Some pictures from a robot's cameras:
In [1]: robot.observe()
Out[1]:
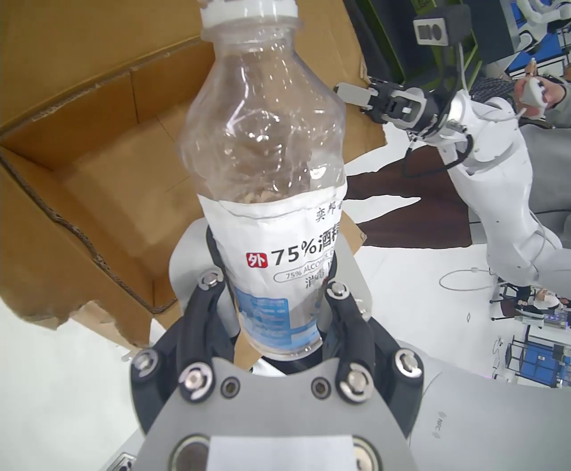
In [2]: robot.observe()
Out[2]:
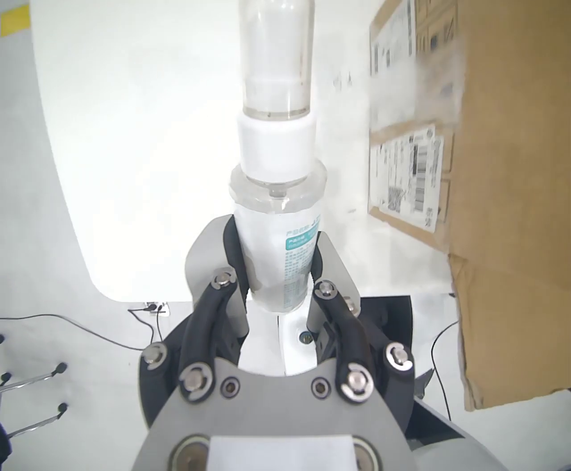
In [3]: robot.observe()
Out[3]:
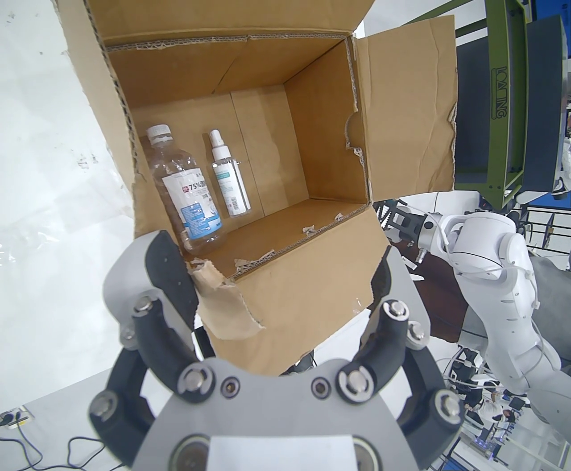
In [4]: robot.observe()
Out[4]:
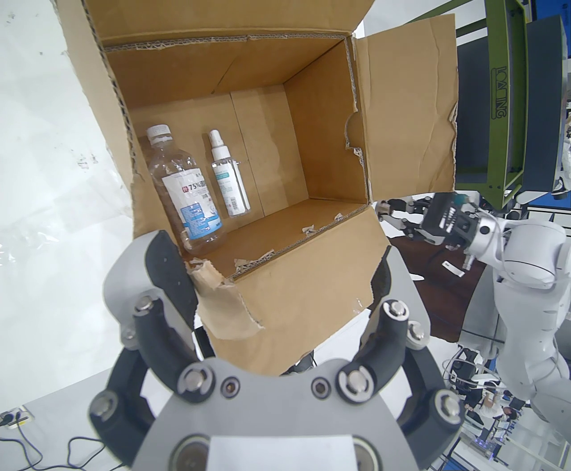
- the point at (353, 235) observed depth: 30.9 cm.
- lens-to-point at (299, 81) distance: 35.0 cm.
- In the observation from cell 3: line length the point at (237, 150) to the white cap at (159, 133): 12.7 cm.
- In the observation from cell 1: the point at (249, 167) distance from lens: 6.5 cm.
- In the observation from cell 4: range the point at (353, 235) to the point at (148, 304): 28.3 cm.
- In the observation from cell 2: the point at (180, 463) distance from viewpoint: 4.5 cm.
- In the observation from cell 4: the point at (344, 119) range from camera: 31.6 cm.
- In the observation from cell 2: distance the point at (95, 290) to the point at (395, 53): 144.1 cm.
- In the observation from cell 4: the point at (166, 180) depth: 27.0 cm.
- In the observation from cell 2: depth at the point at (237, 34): 24.1 cm.
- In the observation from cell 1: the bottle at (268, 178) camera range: 6.5 cm.
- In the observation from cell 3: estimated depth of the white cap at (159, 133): 27.1 cm.
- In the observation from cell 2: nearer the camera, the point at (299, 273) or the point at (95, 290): The point at (299, 273).
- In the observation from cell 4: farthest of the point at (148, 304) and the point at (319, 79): The point at (319, 79).
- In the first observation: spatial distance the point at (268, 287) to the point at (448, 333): 343.3 cm.
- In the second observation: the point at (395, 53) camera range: 19.6 cm.
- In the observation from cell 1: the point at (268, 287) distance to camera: 8.9 cm.
